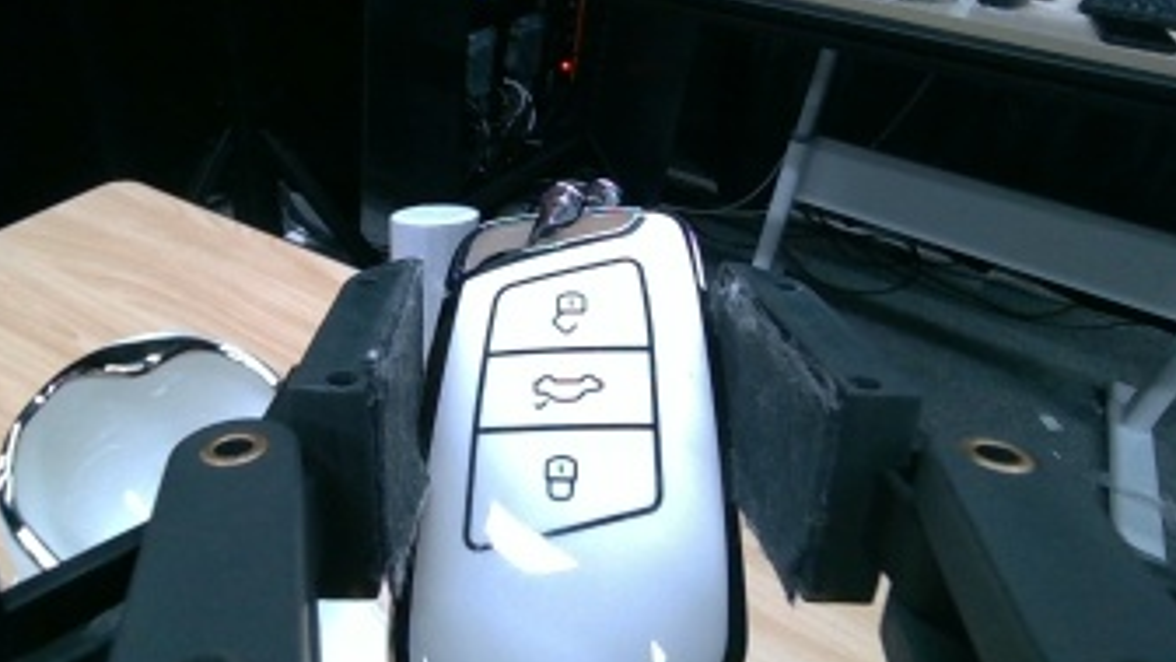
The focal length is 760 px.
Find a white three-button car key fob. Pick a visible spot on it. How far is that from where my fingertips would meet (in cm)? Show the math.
Where the fingertips would meet: at (566, 341), depth ≈ 11.2 cm
White three-button car key fob: at (572, 604), depth ≈ 7.8 cm
Forward = object depth − fingertip depth = 7.8 − 11.2 = -3.4 cm
Right of the fingertips ≈ -0.2 cm
Down from the fingertips ≈ 2.5 cm
Distance = √(forward² + right² + down²) = √((-3.4)² + (-0.2)² + 2.5²) = 4.2 cm
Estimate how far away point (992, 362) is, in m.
1.575
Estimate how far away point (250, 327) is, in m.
0.550
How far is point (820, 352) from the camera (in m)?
0.077
